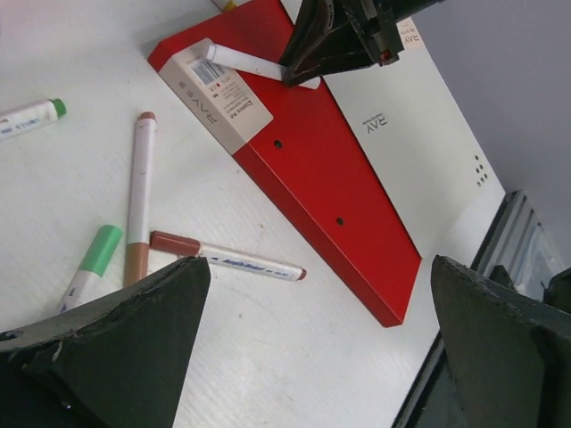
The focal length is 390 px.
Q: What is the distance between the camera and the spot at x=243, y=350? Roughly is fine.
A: Approx. 28 centimetres.
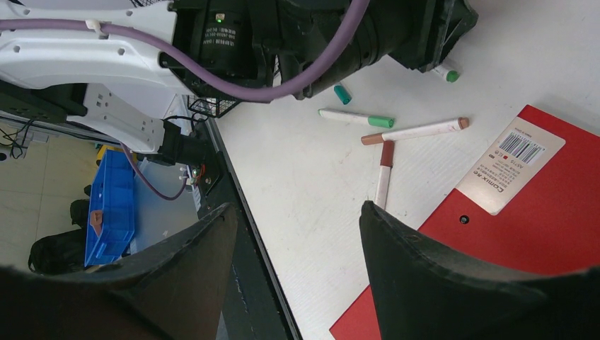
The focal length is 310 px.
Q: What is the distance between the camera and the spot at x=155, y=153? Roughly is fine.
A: Approx. 59 centimetres.
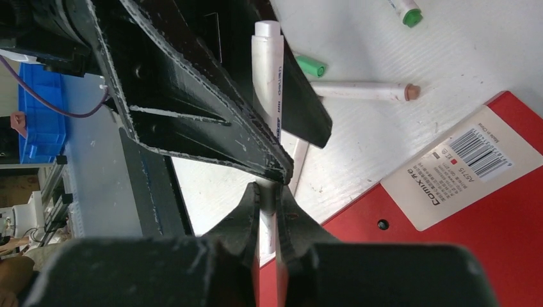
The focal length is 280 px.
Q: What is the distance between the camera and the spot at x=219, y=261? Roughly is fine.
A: Approx. 3 centimetres.
